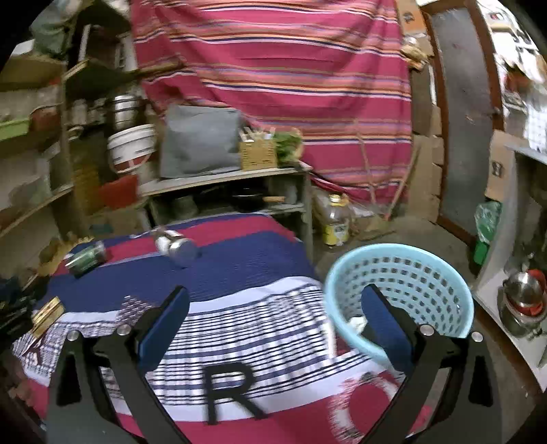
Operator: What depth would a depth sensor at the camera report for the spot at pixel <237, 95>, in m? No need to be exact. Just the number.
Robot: 1.05
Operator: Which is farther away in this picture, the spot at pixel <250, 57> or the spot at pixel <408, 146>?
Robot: spot at pixel <408, 146>
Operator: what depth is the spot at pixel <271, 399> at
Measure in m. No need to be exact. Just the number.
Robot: 0.16
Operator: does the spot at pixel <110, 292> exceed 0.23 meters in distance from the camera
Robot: yep
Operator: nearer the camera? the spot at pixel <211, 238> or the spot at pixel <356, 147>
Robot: spot at pixel <211, 238>
